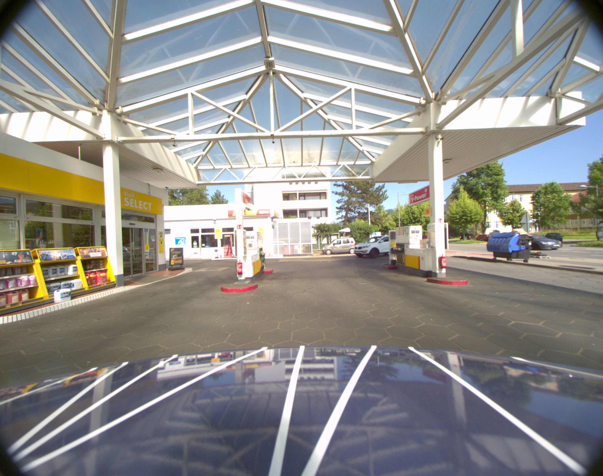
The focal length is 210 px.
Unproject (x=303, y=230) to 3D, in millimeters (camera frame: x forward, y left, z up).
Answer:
(19652, -81, 883)

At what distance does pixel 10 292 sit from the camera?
475 cm

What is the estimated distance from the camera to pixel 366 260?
15.4 metres

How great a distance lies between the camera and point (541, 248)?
62.8ft

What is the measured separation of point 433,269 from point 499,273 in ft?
12.8

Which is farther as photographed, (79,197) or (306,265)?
(306,265)

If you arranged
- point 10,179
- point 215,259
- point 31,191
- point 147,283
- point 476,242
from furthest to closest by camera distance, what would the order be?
point 476,242 > point 215,259 > point 147,283 > point 31,191 > point 10,179

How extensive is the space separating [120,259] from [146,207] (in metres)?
3.16

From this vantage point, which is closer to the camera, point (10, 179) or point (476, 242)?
point (10, 179)

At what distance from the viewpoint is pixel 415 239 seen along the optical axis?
854 centimetres

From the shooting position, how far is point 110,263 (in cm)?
701

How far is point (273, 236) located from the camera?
19.6 meters

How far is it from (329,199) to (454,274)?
77.6 feet

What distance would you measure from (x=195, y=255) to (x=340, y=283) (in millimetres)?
15976

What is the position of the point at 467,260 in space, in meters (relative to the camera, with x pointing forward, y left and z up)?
(12.80, -9.95, -1.24)

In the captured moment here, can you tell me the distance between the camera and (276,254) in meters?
19.7

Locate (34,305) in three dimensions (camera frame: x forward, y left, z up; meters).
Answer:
(5.10, 6.45, -1.55)

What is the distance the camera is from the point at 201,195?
44.1m

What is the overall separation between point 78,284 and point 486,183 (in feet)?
230

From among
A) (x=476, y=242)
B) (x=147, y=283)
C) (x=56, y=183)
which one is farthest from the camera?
(x=476, y=242)

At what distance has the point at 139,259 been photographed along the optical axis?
10654 mm

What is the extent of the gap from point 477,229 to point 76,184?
76.9 m
